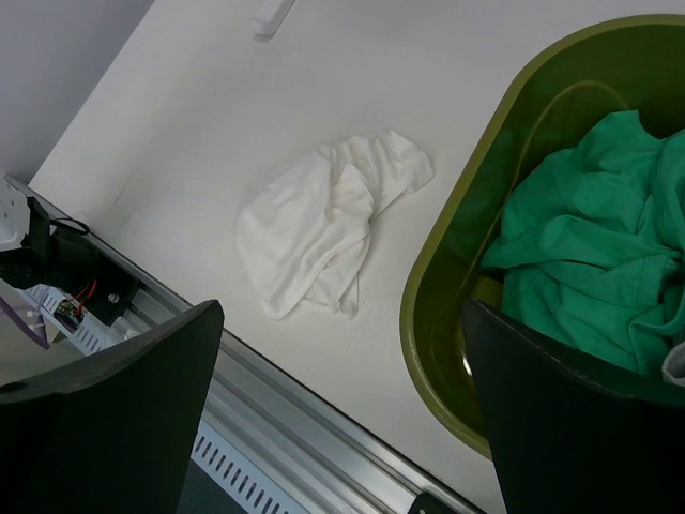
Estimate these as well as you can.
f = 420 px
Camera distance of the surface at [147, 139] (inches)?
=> 24.6 inches.
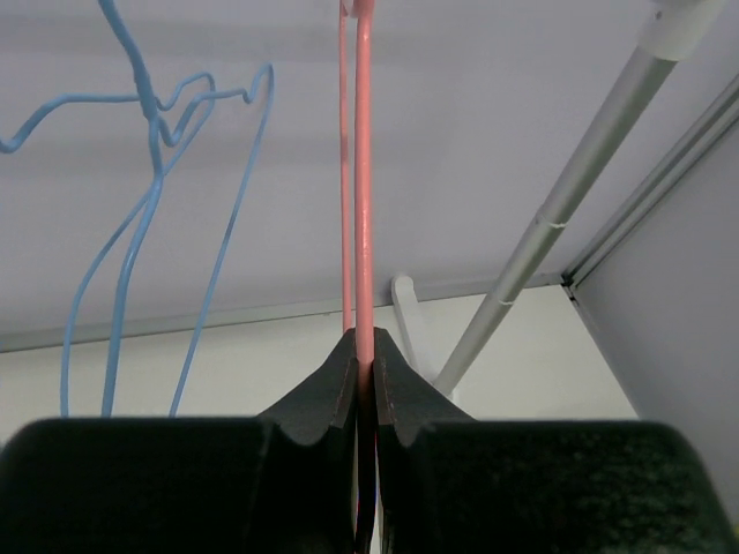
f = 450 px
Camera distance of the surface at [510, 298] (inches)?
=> 14.8 inches.
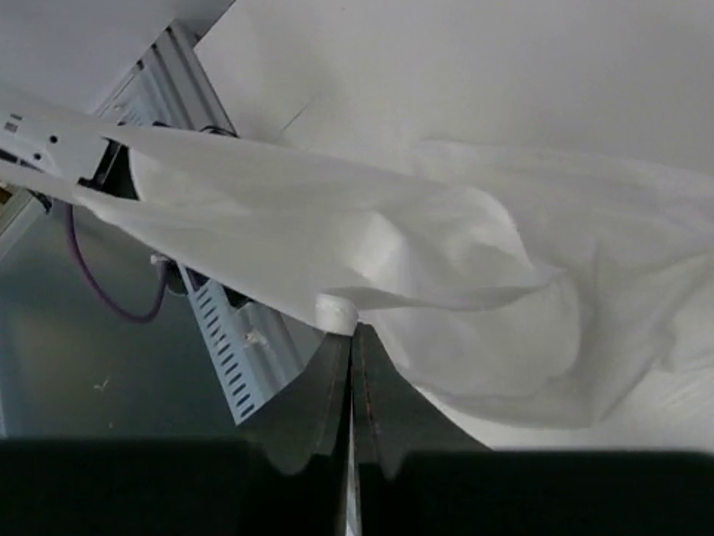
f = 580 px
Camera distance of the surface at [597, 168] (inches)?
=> 15.7 inches.
